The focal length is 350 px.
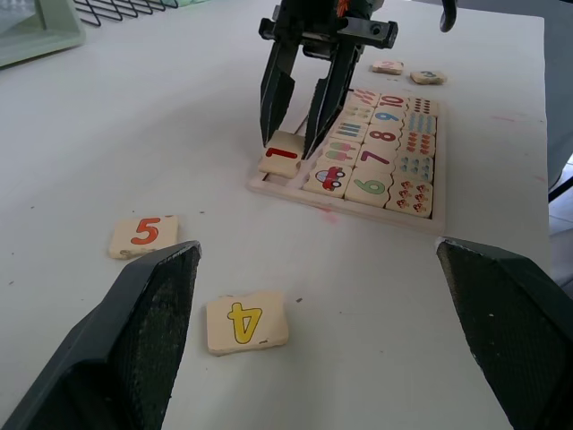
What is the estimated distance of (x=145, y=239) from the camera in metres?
0.192

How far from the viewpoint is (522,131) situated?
315mm

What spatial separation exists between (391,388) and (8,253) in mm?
203

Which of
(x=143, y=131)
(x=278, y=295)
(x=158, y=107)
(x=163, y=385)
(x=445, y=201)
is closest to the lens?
(x=163, y=385)

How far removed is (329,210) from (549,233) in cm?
13.8

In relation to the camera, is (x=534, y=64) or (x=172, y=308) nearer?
(x=172, y=308)

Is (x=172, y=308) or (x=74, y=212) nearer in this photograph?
(x=172, y=308)

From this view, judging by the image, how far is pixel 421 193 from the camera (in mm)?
233

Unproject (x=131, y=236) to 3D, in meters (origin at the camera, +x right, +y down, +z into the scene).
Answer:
(-0.086, 0.012, 0.194)

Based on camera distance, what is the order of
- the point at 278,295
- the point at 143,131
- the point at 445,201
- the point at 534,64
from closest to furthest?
1. the point at 278,295
2. the point at 445,201
3. the point at 143,131
4. the point at 534,64

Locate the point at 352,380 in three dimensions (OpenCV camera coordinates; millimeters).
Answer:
(27, 68, 144)

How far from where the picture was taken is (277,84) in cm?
23.2

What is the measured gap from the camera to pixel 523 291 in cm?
6.8

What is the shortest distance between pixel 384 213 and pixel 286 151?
77 mm

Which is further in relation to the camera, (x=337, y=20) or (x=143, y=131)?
(x=143, y=131)

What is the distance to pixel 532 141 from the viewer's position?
11.81 inches

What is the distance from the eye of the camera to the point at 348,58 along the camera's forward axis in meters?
0.216

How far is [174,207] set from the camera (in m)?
0.219

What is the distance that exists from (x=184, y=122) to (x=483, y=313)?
27.7cm

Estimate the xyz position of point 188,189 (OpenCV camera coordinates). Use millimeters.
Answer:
(-65, -16, 232)

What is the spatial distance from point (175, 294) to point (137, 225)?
132 mm

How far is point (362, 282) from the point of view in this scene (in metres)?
0.182

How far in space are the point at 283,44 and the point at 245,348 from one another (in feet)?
0.617
